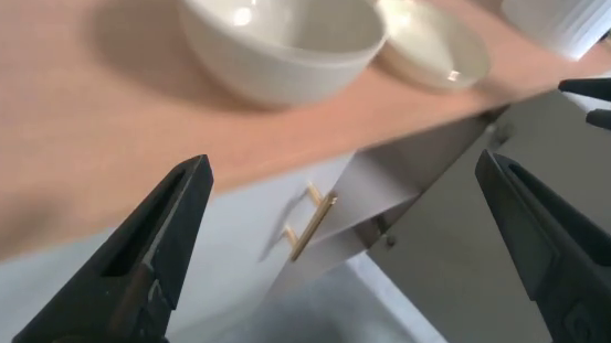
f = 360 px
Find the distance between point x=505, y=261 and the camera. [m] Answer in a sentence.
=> From the lens, point x=505, y=261 is about 0.679 metres away.
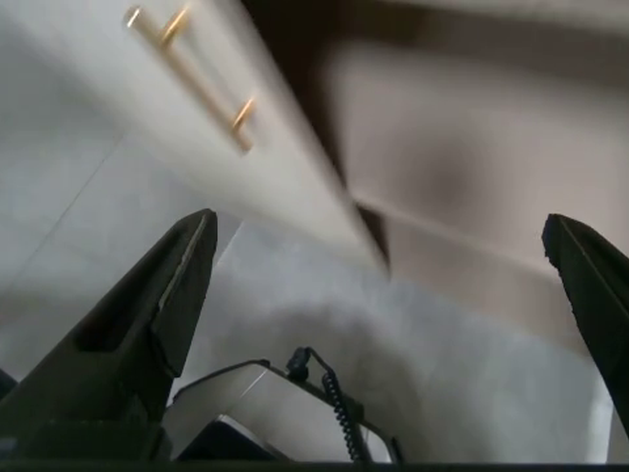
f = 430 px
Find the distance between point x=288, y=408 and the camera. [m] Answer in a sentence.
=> From the lens, point x=288, y=408 is about 0.600 metres away.
